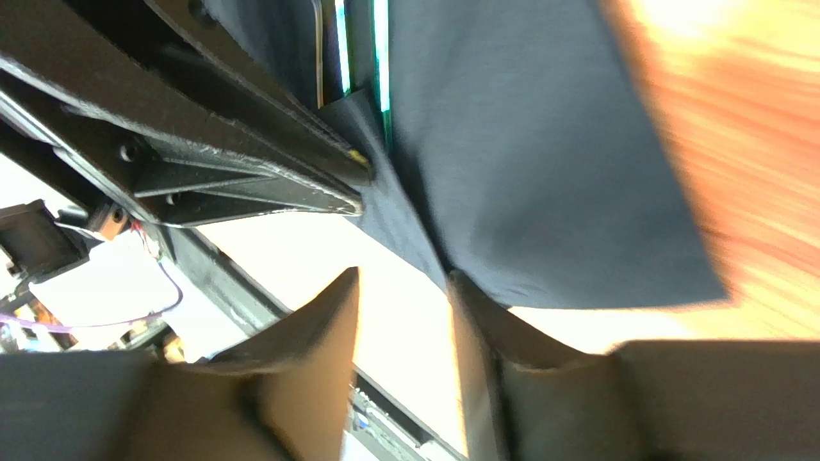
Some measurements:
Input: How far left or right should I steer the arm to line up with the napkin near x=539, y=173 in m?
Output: right 0.043 metres
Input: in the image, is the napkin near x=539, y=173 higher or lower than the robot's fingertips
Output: higher
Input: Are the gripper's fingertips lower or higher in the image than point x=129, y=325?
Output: higher
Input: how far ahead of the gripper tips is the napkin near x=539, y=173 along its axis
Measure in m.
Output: 0.014 metres
